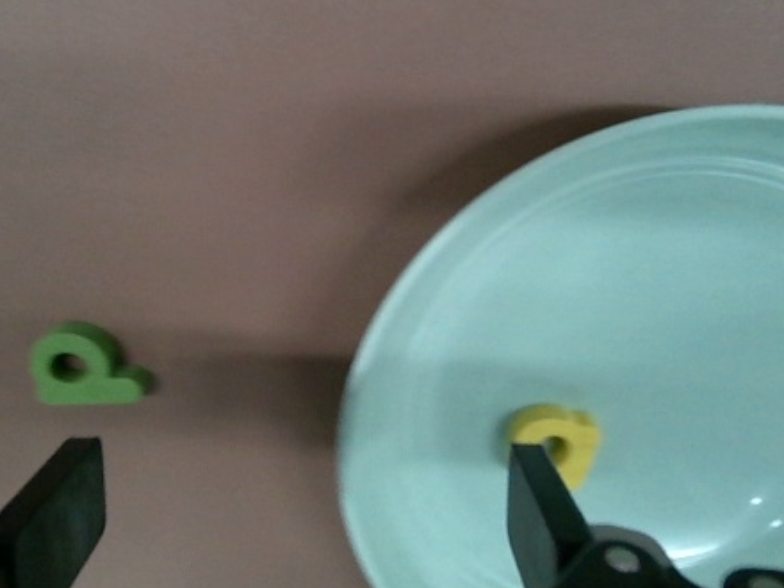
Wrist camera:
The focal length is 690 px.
Input: To have my jaws aim straight at the pale green plate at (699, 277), which way in my camera view: up or down?
Output: Up
Input: do i go right to grab the pale green plate? Yes or no?
Output: Yes
Input: From this vantage point, how far off is the pale green plate?
Output: 0.198 m
